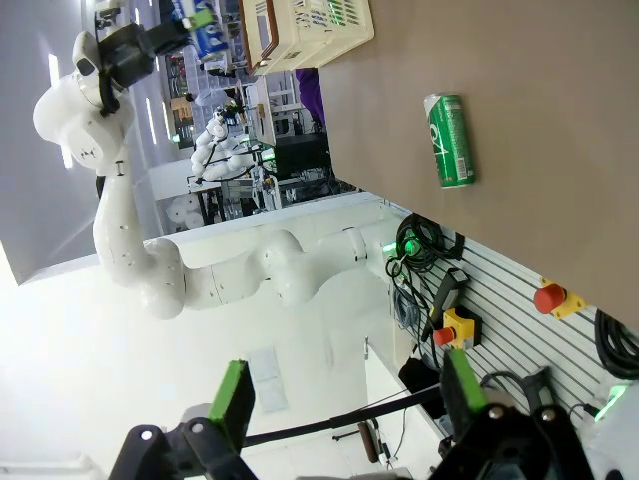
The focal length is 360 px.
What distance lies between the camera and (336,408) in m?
1.40

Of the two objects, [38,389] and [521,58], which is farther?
[38,389]

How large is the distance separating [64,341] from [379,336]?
1264 mm

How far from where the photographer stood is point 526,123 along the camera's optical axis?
0.36 meters

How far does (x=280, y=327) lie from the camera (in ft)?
4.16

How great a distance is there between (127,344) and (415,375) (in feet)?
3.42

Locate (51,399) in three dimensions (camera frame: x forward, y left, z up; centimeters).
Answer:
(123.8, 116.2, -66.2)

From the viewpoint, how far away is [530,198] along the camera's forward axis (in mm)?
387

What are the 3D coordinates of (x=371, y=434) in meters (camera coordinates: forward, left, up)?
(1.291, -0.242, -0.713)

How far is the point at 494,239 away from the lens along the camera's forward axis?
47.5 centimetres

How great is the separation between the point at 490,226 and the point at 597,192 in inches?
7.85

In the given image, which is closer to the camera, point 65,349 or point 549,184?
point 549,184

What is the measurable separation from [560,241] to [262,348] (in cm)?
110.2

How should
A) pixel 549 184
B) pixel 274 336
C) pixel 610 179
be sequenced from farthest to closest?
pixel 274 336
pixel 549 184
pixel 610 179

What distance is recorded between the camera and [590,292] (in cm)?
31.3

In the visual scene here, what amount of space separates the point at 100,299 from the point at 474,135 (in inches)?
50.42

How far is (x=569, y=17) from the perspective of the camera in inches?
9.11

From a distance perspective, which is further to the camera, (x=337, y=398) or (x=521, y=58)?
(x=337, y=398)

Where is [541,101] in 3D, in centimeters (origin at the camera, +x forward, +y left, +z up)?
(32.4, -25.9, 16.8)

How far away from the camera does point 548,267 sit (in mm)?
380

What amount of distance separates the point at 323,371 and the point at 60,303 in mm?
1066

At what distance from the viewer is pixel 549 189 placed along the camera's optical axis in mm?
351

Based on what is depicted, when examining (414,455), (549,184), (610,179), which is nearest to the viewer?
(610,179)
